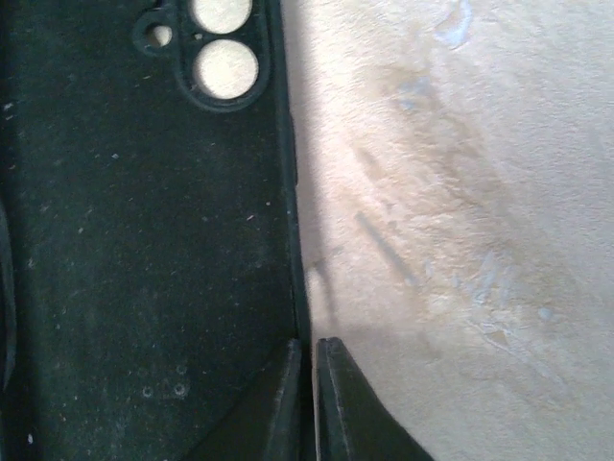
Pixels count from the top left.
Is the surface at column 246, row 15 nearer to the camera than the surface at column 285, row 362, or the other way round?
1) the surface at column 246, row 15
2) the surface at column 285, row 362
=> 2
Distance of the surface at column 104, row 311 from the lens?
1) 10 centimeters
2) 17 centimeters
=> 1
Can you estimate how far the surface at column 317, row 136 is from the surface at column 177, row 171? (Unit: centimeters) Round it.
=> 4 centimeters
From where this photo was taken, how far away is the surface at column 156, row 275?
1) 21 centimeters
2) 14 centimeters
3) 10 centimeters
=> 3
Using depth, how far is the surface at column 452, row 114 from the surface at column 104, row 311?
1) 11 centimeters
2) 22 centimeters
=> 1
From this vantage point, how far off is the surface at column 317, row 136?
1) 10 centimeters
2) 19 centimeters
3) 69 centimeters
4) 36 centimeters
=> 1
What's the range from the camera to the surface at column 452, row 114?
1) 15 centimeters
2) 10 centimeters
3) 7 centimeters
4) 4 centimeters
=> 2
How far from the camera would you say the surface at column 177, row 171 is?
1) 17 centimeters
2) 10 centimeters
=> 2
